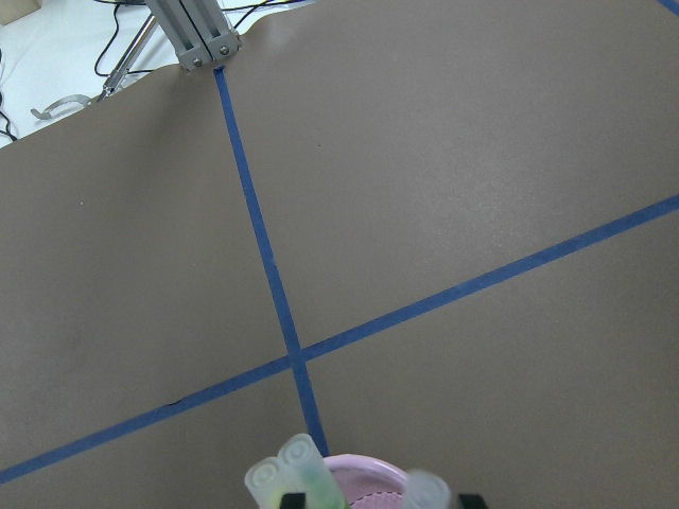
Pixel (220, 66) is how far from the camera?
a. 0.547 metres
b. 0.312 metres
a
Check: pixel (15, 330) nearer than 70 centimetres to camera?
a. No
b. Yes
b
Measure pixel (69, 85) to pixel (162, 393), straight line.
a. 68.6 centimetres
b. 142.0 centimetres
a
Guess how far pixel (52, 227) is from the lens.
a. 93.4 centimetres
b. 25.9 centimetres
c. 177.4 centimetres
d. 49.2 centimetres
d
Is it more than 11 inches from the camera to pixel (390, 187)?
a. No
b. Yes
b
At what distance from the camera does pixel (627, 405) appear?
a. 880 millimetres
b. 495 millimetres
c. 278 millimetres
c
